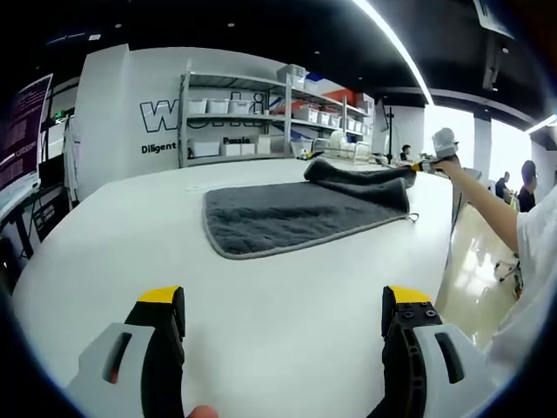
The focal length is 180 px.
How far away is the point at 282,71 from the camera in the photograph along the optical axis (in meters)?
2.574

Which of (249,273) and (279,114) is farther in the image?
(279,114)

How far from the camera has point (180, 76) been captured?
190.9cm

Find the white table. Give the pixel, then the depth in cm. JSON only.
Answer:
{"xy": [261, 321], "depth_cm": 12.6}

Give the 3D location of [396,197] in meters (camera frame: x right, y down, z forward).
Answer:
(0.265, -0.026, 0.369)

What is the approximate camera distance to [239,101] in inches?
88.51

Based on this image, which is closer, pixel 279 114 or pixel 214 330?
pixel 214 330

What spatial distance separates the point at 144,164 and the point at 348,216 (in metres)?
2.751

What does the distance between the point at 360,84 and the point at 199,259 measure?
5596mm

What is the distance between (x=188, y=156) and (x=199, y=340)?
2543 mm

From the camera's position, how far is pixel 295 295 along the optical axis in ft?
0.511

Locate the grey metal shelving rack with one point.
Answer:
[252,113]

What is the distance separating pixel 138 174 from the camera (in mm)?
2002

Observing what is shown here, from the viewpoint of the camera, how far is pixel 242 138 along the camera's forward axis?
114.19 inches

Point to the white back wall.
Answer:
[130,96]

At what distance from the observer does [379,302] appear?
0.139 meters

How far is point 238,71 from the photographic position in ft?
8.079

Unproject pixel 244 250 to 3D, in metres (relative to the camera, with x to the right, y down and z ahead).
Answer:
(-0.045, 0.050, 0.213)

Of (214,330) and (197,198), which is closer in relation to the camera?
(214,330)

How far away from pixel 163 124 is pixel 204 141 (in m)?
0.729
